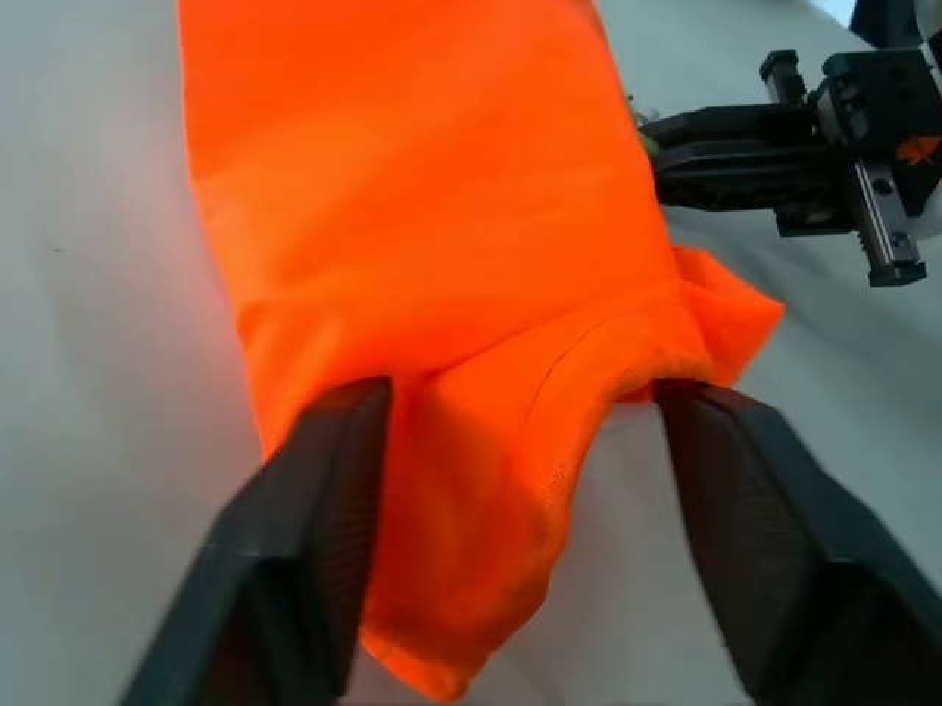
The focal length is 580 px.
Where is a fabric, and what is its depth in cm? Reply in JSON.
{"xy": [515, 297], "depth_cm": 10.6}
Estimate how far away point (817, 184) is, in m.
0.20
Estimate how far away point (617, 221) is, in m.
0.12
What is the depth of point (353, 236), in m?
0.12
